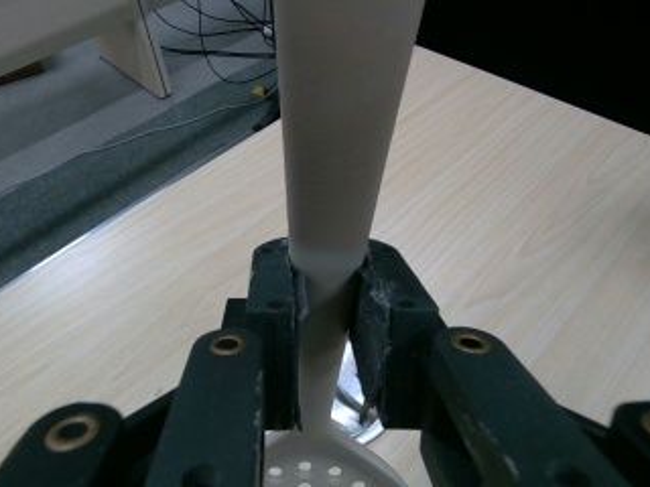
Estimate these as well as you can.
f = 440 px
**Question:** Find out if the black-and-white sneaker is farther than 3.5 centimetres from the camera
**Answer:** I can't answer that: there isn't a black-and-white sneaker in the photo.

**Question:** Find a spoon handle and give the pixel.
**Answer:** [344, 130]

